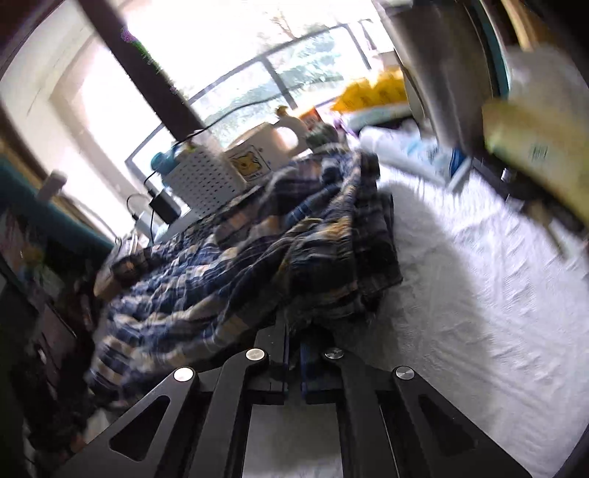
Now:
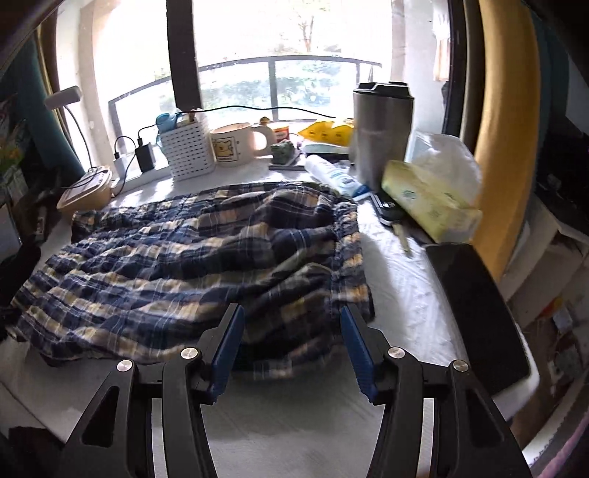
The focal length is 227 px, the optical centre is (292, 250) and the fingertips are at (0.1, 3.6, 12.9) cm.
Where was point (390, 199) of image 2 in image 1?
[504, 166]
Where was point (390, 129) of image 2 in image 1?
[455, 54]
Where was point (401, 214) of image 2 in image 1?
[531, 185]
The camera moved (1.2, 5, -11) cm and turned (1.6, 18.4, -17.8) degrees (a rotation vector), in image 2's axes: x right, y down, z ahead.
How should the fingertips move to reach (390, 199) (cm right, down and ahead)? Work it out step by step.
Match in image 1: (504, 166)
Lens distortion: noticeable, but triangulation still works here
With the camera's turn undone = (504, 166) rotated by (-1.6, -18.4, 17.8) degrees = (406, 234)
Disparity in y = 234 − 199 = 35 px
Pixels from centre = 234 − 250 = -16 px
Depth = (focal length × move down − pixels from centre × move ahead) ÷ disparity = (227 × 5 − (-16) × (-11)) ÷ 35 = (1135 − 176) ÷ 35 = 959 ÷ 35 = 27.4 cm
Right of the camera ≈ 12.8 cm
Down from the camera ≈ -6.8 cm
Offset = (right, down, depth) − fingertips = (12.8, -6.8, 27.4) − (0.1, 3.6, 12.9) = (12.7, -10.4, 14.5) cm
Between the fingers? no
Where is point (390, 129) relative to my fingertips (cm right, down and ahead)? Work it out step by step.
Match in image 1: (455, 54)
Lens distortion: too large to triangulate
Depth ≈ 24.0 cm
Right of the camera ≈ 12.5 cm
Down from the camera ≈ -15.5 cm
Offset = (right, down, depth) − fingertips = (12.5, -15.5, 24.0) − (0.1, 3.6, 12.9) = (12.4, -19.1, 11.1) cm
Between the fingers? no
